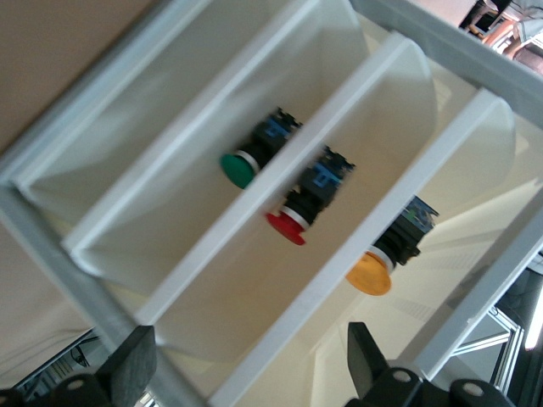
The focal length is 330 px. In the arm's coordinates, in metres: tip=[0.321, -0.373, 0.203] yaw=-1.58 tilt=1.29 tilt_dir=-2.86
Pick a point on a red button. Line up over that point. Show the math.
Red button: pixel (298, 215)
Going straight down, the gripper lands at: (19, 88)
Gap right in the image ≈ 0.080 m
Gap up in the image ≈ -0.077 m
Image right, in the arm's axes = (cos(yaw), sin(yaw)) = (cos(-1.58), sin(-1.58)) = (-0.009, -1.000)
Image up, in the arm's axes = (-sin(yaw), cos(yaw)) = (1.000, -0.009)
Move = gap right × image right + gap up × image up = 0.080 × (-0.009, -1.000) + (-0.077) × (1.000, -0.009) = (-0.078, -0.079) m
Target = tip + move = (0.321, -0.373) + (-0.078, -0.079) = (0.243, -0.452) m
Length of the move = √((-0.078)² + (-0.079)²) = 0.111 m
Lined up to begin with (within 0.02 m)? 0.111 ≥ 0.02, so no
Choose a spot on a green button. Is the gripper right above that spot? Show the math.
Green button: pixel (248, 161)
Going straight down, the gripper lands at: (19, 88)
Gap right in the image ≈ 0.089 m
Gap up in the image ≈ -0.086 m
Image right, in the arm's axes = (cos(yaw), sin(yaw)) = (cos(-1.58), sin(-1.58)) = (-0.009, -1.000)
Image up, in the arm's axes = (-sin(yaw), cos(yaw)) = (1.000, -0.009)
Move = gap right × image right + gap up × image up = 0.089 × (-0.009, -1.000) + (-0.086) × (1.000, -0.009) = (-0.087, -0.088) m
Target = tip + move = (0.321, -0.373) + (-0.087, -0.088) = (0.234, -0.461) m
Length of the move = √((-0.087)² + (-0.088)²) = 0.124 m
Lined up (within 0.02 m)? 0.124 ≥ 0.02, so no
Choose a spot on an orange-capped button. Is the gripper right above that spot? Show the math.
Orange-capped button: pixel (380, 262)
Going straight down, the gripper lands at: (19, 88)
Gap right in the image ≈ 0.085 m
Gap up in the image ≈ -0.044 m
Image right, in the arm's axes = (cos(yaw), sin(yaw)) = (cos(-1.58), sin(-1.58)) = (-0.009, -1.000)
Image up, in the arm's axes = (-sin(yaw), cos(yaw)) = (1.000, -0.009)
Move = gap right × image right + gap up × image up = 0.085 × (-0.009, -1.000) + (-0.044) × (1.000, -0.009) = (-0.045, -0.085) m
Target = tip + move = (0.321, -0.373) + (-0.045, -0.085) = (0.276, -0.458) m
Length of the move = √((-0.045)² + (-0.085)²) = 0.096 m
Lined up (within 0.02 m)? 0.096 ≥ 0.02, so no
